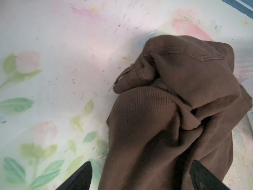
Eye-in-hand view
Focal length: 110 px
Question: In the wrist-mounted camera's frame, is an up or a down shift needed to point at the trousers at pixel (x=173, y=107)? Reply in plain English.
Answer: Seen from the hand camera, aiming at the trousers at pixel (x=173, y=107) calls for a shift up.

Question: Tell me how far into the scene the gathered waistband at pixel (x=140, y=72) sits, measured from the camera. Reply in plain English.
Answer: The distance between the lens and the gathered waistband at pixel (x=140, y=72) is 177 millimetres.

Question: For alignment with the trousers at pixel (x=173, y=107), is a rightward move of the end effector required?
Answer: Yes.

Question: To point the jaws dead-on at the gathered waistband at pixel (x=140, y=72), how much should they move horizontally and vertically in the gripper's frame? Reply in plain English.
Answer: In the wrist camera view, aligning the jaws with the gathered waistband at pixel (x=140, y=72) takes a move of 2 millimetres to the right and 51 millimetres up.

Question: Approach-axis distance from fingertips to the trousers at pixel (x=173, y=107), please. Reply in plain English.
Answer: Measured along the approach axis, the fingertips are short of the trousers at pixel (x=173, y=107) by 71 millimetres.

